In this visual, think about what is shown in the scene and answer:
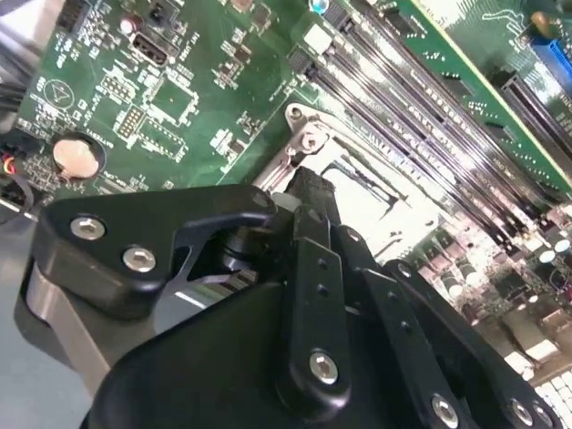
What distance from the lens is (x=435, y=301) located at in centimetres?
10.7

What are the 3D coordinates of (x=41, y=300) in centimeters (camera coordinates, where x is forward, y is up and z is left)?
(7.1, -1.7, 4.9)

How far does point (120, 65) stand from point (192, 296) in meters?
0.125

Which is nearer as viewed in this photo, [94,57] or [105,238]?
[105,238]

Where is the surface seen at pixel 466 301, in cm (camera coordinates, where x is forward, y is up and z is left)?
(22.8, -5.5, -11.4)

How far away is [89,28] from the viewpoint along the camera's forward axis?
142 mm

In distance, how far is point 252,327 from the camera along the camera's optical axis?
0.073 metres

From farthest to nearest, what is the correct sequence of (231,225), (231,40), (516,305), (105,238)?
(516,305) > (231,40) > (231,225) > (105,238)

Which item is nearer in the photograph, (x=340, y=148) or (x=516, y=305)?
(x=340, y=148)

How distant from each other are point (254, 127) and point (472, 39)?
9.8 centimetres

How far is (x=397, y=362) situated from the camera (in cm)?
7.1

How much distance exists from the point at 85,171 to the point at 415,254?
17.7 cm

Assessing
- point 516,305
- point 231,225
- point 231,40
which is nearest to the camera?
point 231,225

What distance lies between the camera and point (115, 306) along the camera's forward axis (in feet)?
0.221

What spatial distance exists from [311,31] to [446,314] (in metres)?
0.106

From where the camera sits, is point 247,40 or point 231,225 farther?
point 247,40

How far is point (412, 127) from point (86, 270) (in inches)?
5.72

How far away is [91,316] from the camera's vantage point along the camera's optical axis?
0.218 feet

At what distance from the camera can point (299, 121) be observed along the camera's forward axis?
0.162 meters

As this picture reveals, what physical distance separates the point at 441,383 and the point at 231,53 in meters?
0.137

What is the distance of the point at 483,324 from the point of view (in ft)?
0.773

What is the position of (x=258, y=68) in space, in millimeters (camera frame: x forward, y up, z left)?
(151, 61, 12)

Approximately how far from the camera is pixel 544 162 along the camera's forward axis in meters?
0.146
